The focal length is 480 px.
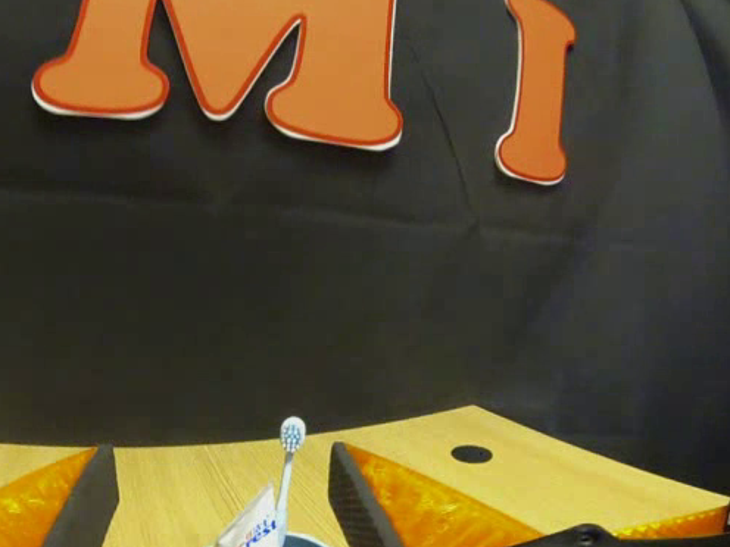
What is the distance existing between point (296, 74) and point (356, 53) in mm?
77

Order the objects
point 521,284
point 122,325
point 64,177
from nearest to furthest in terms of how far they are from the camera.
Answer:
point 64,177 → point 122,325 → point 521,284

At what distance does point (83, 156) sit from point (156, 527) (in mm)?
391

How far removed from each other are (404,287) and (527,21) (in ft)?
1.51

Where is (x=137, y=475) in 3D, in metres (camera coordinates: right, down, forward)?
(-0.222, 0.249, 0.412)

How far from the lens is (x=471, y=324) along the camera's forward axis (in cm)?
67.3

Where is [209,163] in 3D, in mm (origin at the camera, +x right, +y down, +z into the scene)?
(-141, -117, 408)

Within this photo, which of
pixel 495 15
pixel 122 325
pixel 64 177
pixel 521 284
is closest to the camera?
pixel 64 177

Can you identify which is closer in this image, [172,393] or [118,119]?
[118,119]

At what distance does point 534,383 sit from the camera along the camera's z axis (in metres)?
0.74

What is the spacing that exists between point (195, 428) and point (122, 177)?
32.9 cm

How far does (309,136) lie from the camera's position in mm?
449

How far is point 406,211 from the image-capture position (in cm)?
54.5

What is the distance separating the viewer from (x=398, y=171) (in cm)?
52.3

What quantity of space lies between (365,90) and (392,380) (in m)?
0.41

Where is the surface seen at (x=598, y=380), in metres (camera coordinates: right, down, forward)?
(0.403, 0.196, 0.706)

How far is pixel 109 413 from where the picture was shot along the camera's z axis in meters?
0.43

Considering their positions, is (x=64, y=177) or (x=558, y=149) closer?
(x=64, y=177)

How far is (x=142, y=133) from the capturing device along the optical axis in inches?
14.41

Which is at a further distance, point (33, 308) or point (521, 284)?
point (521, 284)

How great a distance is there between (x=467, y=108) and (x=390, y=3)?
0.17m

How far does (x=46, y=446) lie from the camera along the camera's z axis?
40.1 cm

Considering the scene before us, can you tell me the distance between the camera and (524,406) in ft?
2.48
